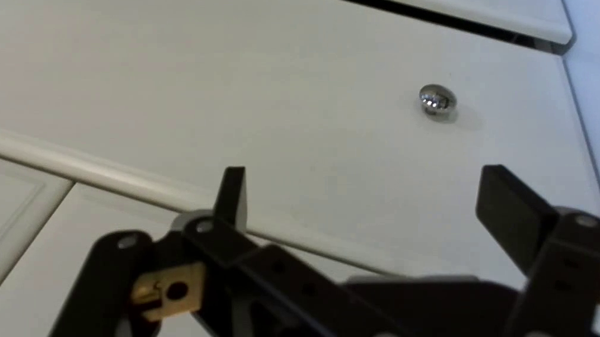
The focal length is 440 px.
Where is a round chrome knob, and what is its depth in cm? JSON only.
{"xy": [437, 96], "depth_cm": 35.9}
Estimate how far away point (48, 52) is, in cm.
35.5
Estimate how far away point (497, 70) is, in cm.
41.9
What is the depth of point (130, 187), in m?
0.29
